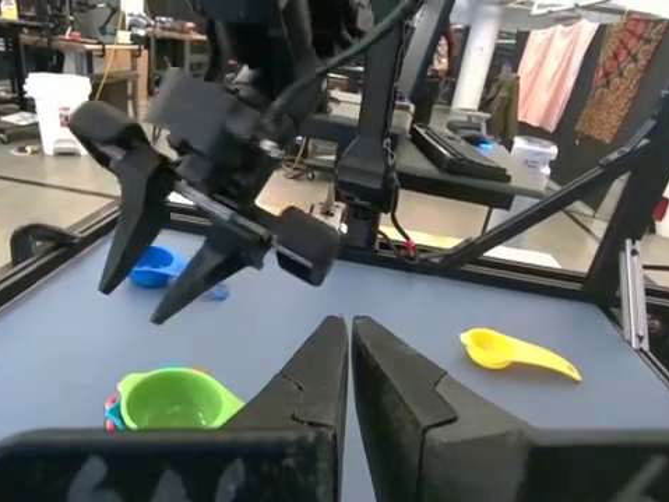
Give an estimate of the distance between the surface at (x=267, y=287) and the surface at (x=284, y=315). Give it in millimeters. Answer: 64 mm
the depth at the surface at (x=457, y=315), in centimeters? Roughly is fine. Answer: 59 cm
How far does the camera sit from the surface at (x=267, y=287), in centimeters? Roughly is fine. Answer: 58 cm
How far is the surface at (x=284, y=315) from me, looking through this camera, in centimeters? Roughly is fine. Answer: 53 cm
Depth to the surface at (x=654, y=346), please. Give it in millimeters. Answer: 705 mm
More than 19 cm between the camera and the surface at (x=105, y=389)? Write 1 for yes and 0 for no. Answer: 1
